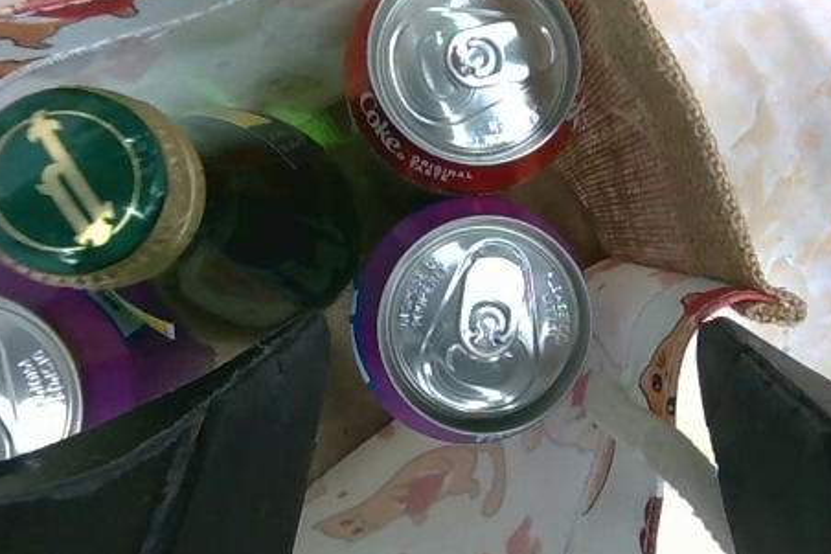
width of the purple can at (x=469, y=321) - 2.4 inches.
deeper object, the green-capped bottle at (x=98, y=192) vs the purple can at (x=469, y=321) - The purple can.
